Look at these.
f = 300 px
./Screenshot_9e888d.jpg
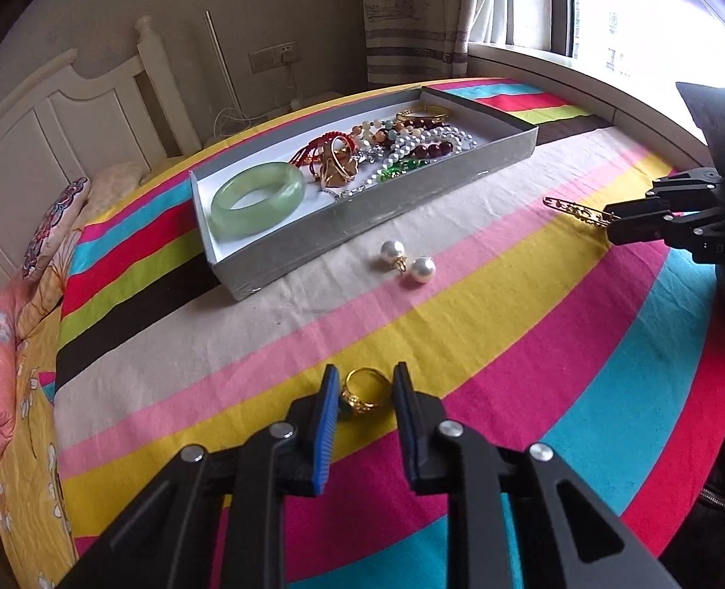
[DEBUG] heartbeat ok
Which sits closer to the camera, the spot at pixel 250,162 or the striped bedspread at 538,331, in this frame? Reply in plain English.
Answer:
The closer one is the striped bedspread at 538,331.
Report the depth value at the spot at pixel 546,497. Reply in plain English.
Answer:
Approximately 47 mm.
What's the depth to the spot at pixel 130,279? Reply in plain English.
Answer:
It's about 205 mm away.
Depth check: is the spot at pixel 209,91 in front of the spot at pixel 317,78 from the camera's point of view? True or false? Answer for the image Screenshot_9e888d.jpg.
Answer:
true
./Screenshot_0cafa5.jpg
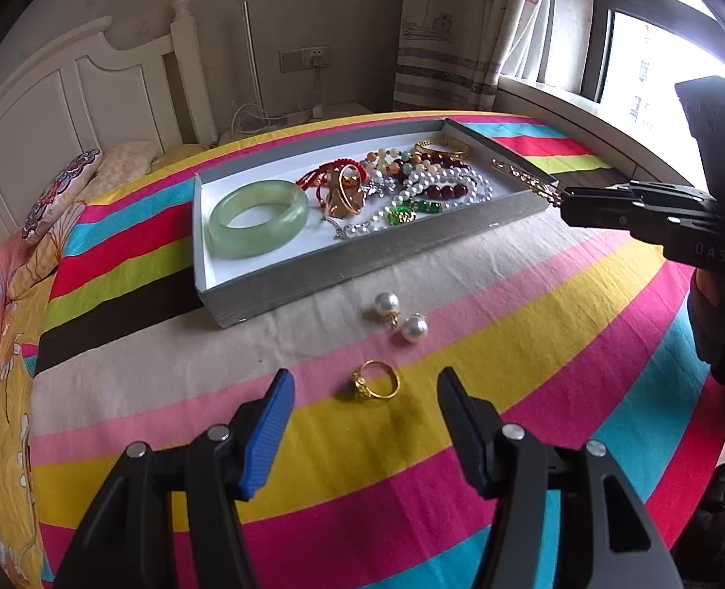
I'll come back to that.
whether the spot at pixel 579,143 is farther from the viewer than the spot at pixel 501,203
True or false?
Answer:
true
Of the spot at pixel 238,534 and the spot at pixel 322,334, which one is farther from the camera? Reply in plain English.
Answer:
The spot at pixel 322,334, by depth.
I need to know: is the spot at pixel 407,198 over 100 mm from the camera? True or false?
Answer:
true
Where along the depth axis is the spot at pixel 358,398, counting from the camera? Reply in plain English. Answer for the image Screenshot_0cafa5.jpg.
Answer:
I'd say 135 mm.
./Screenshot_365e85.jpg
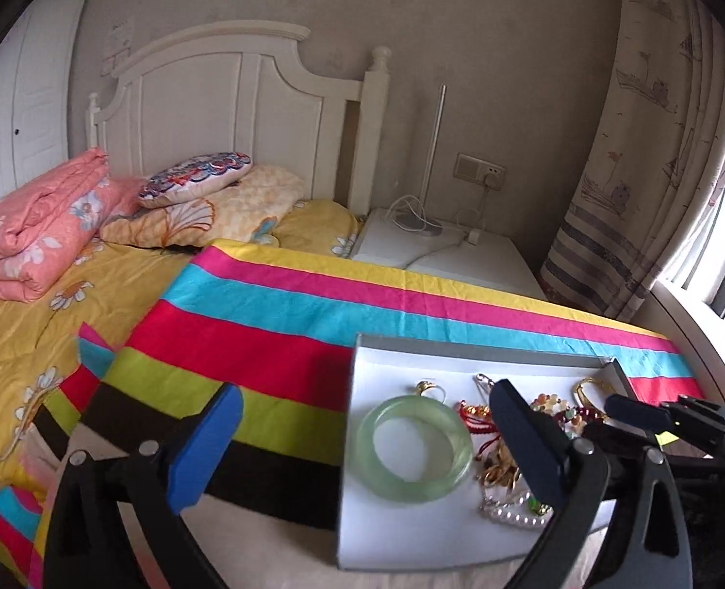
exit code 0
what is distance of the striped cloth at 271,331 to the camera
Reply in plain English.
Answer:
Somewhere near 263 mm.
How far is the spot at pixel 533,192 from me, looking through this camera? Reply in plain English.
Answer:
Somewhere near 884 mm.
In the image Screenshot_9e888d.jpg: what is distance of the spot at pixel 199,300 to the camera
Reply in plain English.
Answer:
The camera is 176 mm from the spot at pixel 199,300.
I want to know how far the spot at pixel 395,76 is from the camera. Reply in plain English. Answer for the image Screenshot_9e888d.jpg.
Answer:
694 mm from the camera.
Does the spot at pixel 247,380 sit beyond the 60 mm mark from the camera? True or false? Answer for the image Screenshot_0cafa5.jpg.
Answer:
true
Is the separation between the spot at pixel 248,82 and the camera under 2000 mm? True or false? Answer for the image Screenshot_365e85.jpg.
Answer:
true
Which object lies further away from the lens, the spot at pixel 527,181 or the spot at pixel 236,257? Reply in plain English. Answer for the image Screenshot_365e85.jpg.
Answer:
The spot at pixel 527,181 is farther.
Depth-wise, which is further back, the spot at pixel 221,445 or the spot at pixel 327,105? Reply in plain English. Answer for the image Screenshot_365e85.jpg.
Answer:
The spot at pixel 327,105 is more distant.
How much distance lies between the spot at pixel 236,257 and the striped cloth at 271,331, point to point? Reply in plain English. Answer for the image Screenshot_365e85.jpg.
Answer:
About 143 mm apart.
